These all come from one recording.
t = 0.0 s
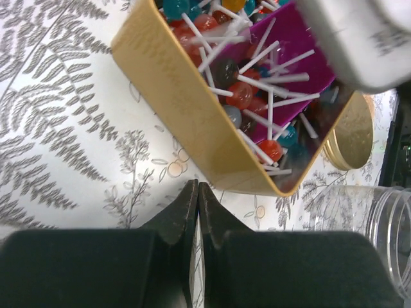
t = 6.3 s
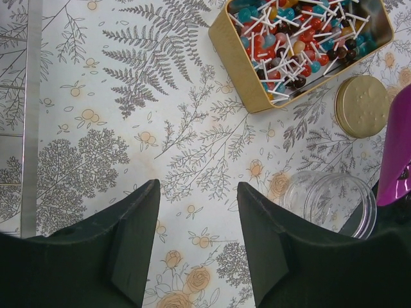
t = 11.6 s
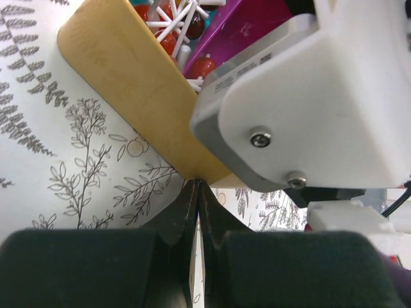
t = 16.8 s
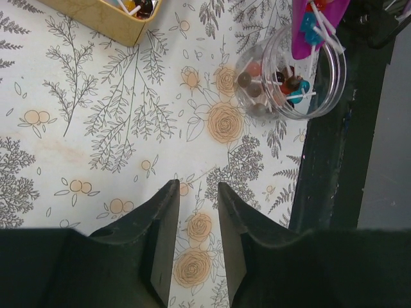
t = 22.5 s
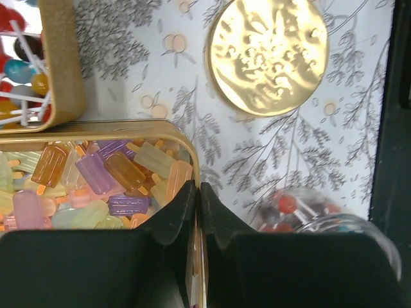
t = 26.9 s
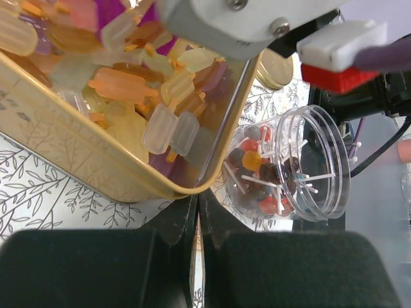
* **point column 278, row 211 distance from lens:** 18 cm
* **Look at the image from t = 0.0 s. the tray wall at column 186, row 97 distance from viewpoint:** 11 cm
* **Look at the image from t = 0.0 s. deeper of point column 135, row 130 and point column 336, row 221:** point column 336, row 221
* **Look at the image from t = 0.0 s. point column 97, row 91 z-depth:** 13 cm
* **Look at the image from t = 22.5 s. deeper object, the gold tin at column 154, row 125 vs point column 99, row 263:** the gold tin at column 154, row 125
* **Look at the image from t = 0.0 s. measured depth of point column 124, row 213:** 13 cm
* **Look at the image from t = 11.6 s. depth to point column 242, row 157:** 7 cm
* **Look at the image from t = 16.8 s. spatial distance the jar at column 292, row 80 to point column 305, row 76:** 5 cm
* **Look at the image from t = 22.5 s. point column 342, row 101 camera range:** 19 cm
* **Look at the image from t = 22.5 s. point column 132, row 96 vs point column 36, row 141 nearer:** point column 36, row 141
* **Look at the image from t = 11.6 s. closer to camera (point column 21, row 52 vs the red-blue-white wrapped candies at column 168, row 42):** point column 21, row 52
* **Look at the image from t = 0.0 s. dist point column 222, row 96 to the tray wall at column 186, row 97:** 4 cm
